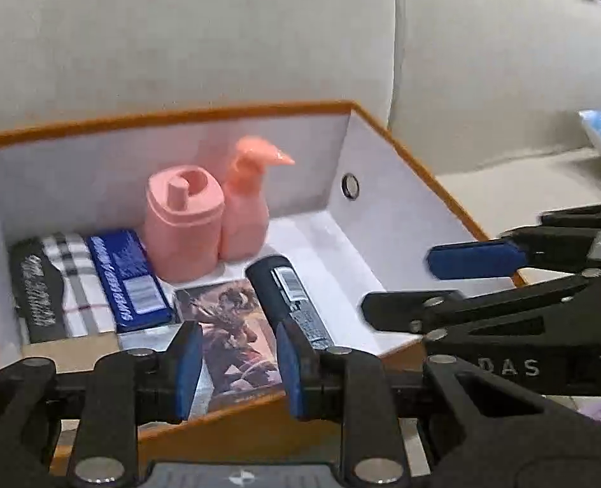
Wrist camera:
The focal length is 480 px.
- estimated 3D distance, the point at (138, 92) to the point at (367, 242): 23 cm.
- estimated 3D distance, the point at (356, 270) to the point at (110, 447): 35 cm.
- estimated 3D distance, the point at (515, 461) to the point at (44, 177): 31 cm.
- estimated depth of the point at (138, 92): 35 cm.
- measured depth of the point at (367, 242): 40 cm.
